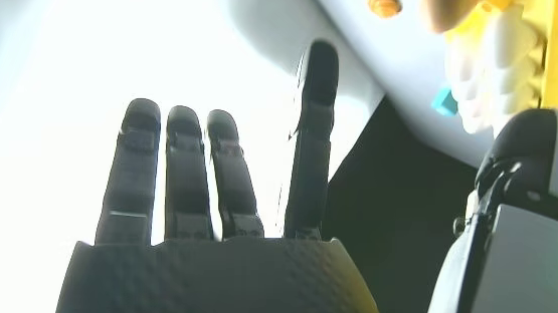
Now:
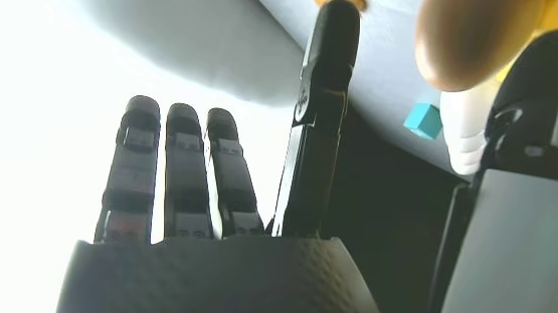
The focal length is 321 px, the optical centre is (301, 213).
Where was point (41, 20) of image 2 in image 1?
[188, 5]
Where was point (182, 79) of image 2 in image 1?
[263, 54]
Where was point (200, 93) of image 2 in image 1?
[274, 66]
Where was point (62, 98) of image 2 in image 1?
[190, 56]
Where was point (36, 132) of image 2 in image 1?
[172, 76]
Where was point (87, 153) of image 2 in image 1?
[199, 96]
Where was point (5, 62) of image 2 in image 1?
[163, 29]
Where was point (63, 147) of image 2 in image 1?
[185, 89]
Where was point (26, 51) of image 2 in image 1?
[176, 23]
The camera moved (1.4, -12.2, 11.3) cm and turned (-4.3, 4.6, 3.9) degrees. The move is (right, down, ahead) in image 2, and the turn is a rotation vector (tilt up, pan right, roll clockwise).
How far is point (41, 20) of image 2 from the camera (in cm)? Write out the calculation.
Same point in image 1: (188, 5)
Lens distortion: too large to triangulate
Estimated depth ≈ 22.9 cm
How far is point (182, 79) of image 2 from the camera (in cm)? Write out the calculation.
Same point in image 1: (263, 54)
Lens distortion: small
Corrected for the turn = (263, 54) rotated by (4.3, -4.6, -3.9) degrees = (222, 24)
Shift in y = 24 - 79 = -55 px
Pixels from centre = 24 - 213 = -189 px
Depth = (focal length · move down - pixels from centre · move ahead) / shift = (321 · (-12.2) - (-189) · 11.3) / (-55) = (-3916.2 - (-2135.7)) / (-55) = -1780.5 / (-55) = 32.4 cm
